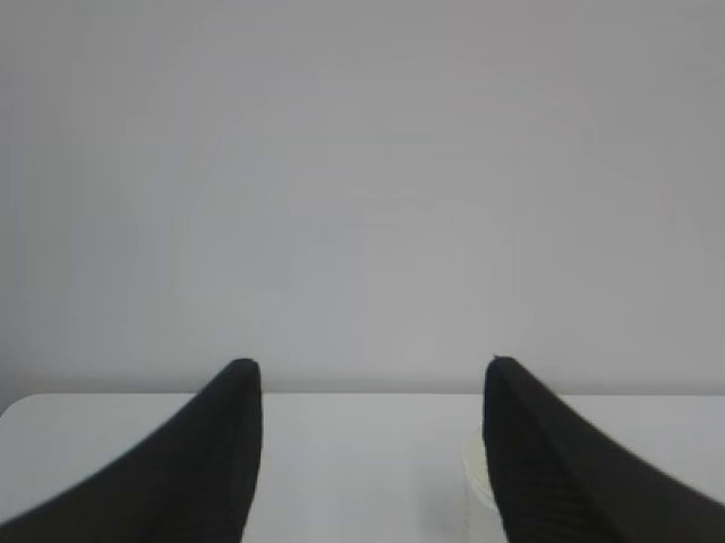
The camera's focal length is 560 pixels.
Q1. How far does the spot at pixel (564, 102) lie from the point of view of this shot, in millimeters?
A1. 500 mm

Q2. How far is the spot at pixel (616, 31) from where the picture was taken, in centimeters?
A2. 47.2 cm

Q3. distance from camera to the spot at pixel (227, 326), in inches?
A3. 24.3 in

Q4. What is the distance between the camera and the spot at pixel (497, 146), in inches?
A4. 20.4 in

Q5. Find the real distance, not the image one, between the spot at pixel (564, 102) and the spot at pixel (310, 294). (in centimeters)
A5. 31.2 cm

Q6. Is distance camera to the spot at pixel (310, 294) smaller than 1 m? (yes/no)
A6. yes

